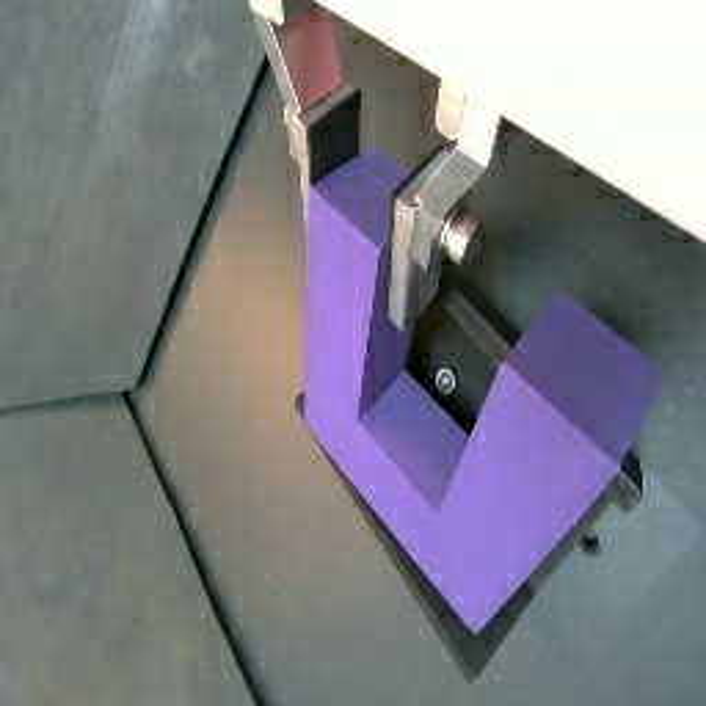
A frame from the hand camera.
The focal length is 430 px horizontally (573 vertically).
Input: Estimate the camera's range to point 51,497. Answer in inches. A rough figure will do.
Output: approximately 13 inches
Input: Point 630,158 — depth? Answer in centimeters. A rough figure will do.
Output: approximately 6 centimeters
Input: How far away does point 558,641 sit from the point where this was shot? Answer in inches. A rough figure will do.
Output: approximately 7 inches
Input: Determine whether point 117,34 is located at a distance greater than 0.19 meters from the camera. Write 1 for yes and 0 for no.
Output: 1
